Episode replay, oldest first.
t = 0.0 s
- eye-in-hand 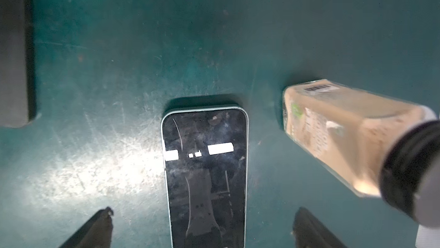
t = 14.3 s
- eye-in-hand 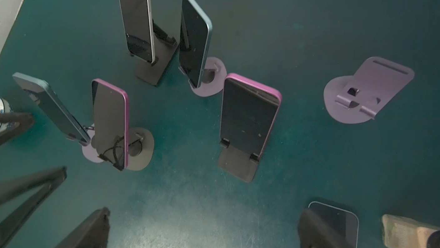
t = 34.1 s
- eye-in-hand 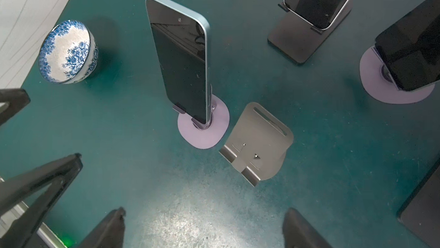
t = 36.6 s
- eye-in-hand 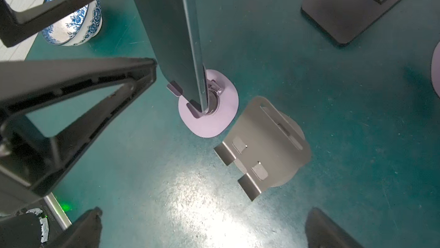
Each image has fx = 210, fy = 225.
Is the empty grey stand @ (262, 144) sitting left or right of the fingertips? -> Going by the photo, right.
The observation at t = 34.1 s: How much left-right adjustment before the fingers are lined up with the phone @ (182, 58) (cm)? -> It's 1.8 cm to the left.
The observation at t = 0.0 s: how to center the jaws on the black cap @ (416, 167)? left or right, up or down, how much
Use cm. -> It needs 8.7 cm to the right and 2.7 cm up.
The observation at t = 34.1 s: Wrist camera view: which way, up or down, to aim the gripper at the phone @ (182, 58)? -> Nudge it up.
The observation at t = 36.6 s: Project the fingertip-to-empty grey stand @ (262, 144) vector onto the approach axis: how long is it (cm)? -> 7.9 cm in the pointing direction.
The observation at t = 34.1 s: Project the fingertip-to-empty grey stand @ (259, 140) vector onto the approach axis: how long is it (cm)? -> About 12.8 cm along the axis.
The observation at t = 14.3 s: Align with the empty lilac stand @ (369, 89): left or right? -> Confirmed: right.
